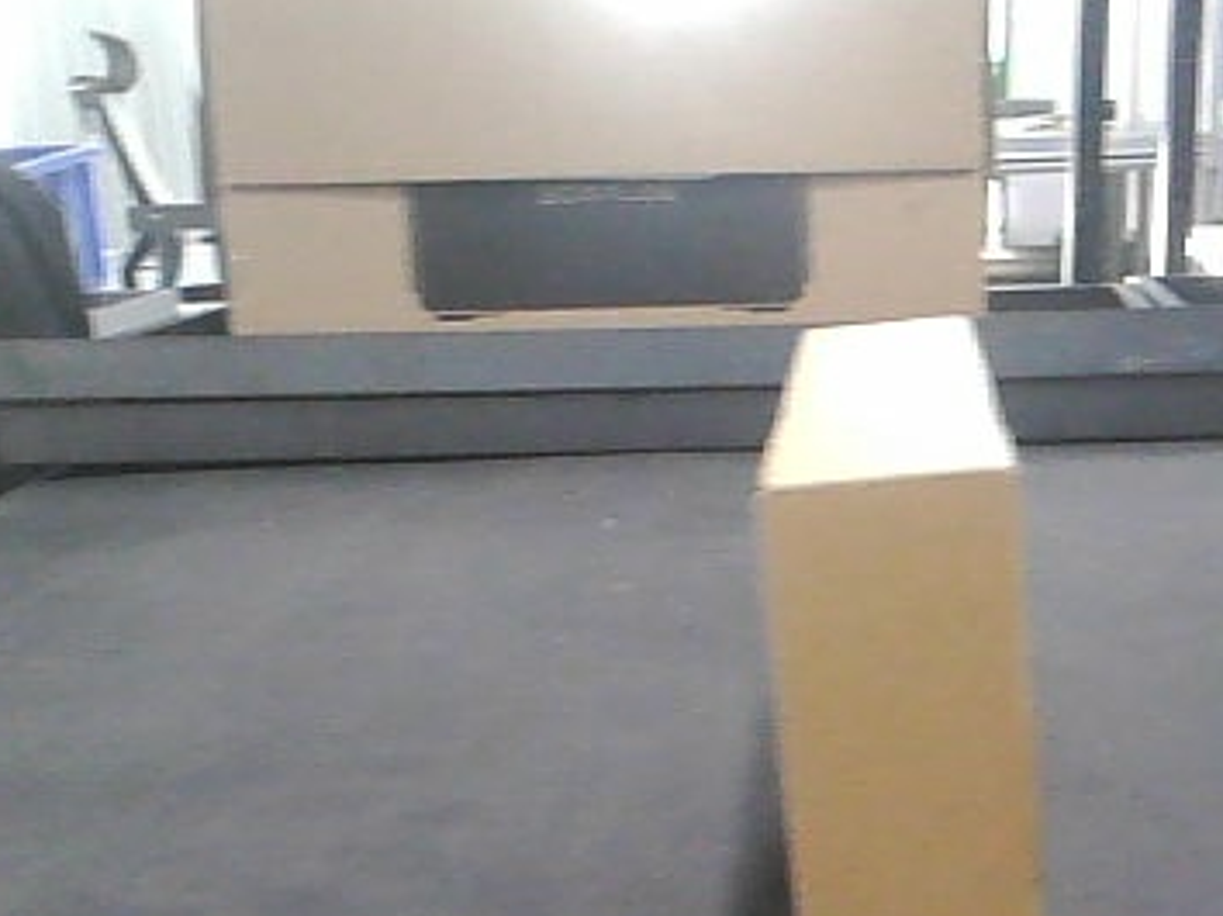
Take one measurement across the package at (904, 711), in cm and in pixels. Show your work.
True span ≈ 5.0 cm
Endpoints: (775, 720), (1030, 703)
Apparent span = √((1030 - 775)² + (720 - 703)²) = 256 px
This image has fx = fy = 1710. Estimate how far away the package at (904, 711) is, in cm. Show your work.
Distance = focal length · true span / apparent span = 1710 · 5.0 / 256 = 33.4 cm
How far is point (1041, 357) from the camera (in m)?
1.02
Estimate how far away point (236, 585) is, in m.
0.82
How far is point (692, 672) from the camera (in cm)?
68.1
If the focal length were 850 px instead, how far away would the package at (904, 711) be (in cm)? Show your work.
Distance = focal length · true span / apparent span = 850 · 5.0 / 256 = 16.6 cm
